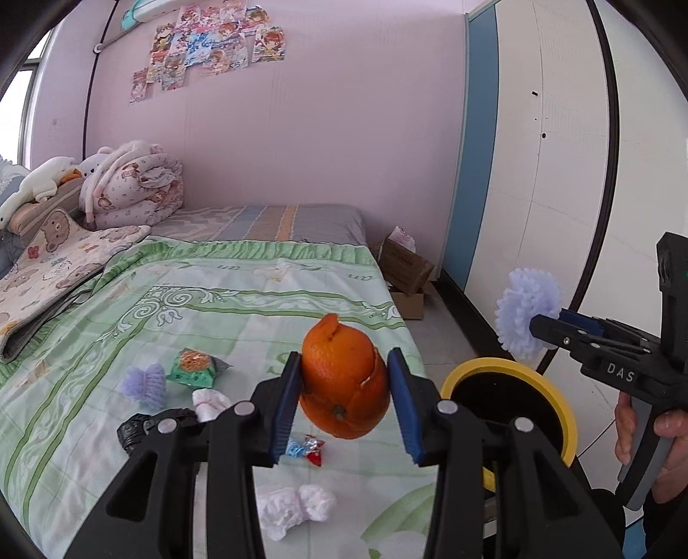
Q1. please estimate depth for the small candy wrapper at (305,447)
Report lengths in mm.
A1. about 244 millimeters

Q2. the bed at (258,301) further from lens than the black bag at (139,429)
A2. yes

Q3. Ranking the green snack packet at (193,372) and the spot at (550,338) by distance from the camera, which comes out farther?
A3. the green snack packet at (193,372)

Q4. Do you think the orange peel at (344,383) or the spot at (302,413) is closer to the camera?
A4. the orange peel at (344,383)

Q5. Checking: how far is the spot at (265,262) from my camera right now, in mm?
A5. about 737 millimeters

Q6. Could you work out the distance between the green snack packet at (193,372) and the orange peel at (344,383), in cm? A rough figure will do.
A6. about 29 centimeters

